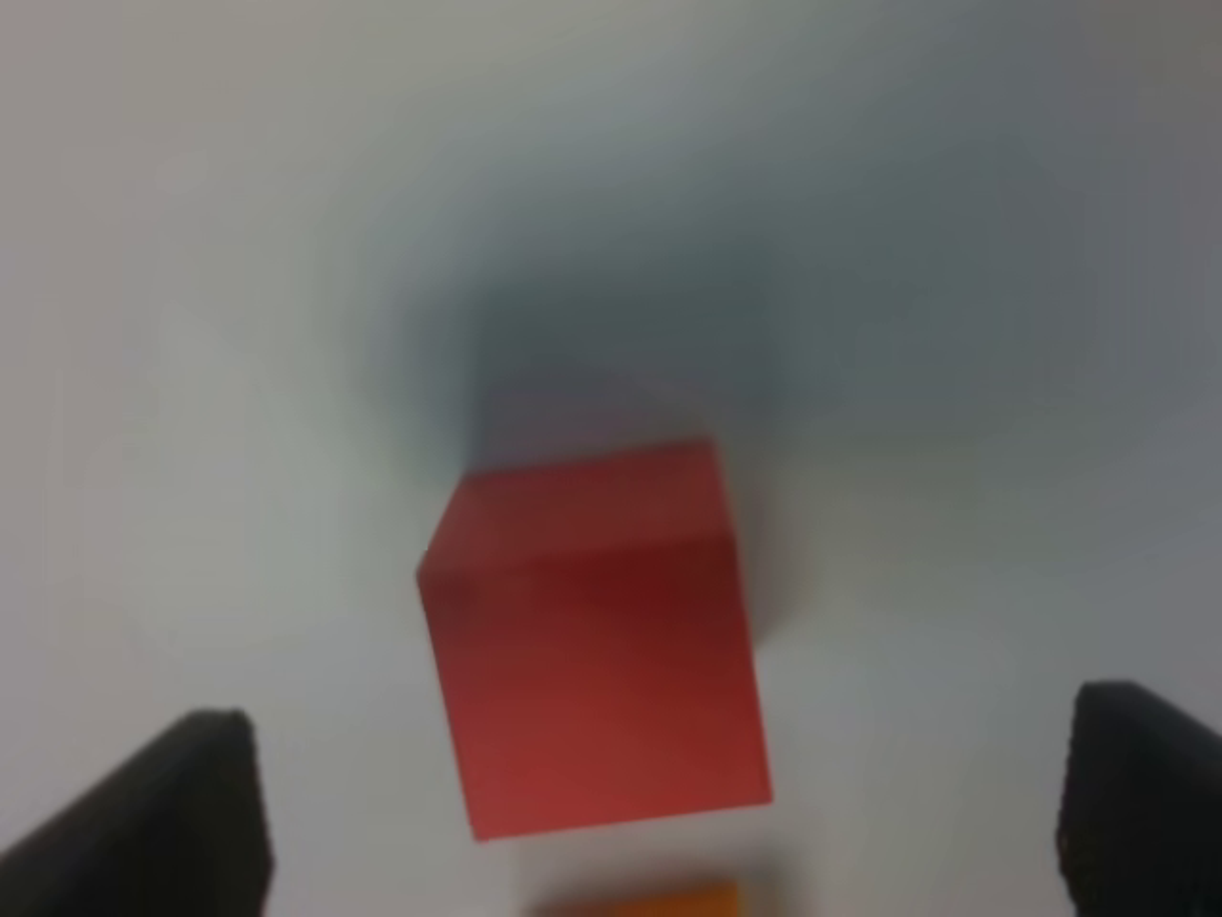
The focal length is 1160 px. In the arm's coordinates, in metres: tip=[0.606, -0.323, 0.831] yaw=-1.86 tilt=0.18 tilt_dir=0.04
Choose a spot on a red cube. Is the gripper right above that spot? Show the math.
Red cube: pixel (594, 640)
Where the gripper would land: (639, 639)
Error right in the image: about -0.006 m
Error up in the image: about -0.001 m
Image right, in the arm's axes = (cos(yaw), sin(yaw)) = (cos(-1.86), sin(-1.86)) = (-0.285, -0.958)
Image up, in the arm's axes = (-sin(yaw), cos(yaw)) = (0.958, -0.285)
Move = error right * image right + error up * image up = -0.006 * (-0.285, -0.958) + (-0.001) * (0.958, -0.285) = (0.001, 0.006) m
Target = tip + move = (0.606, -0.323) + (0.001, 0.006) = (0.607, -0.317) m
Length of the move = sqrt(0.001^2 + 0.006^2) = 0.006 m
Lined up (within 0.02 m)? 0.006 < 0.02, so yes
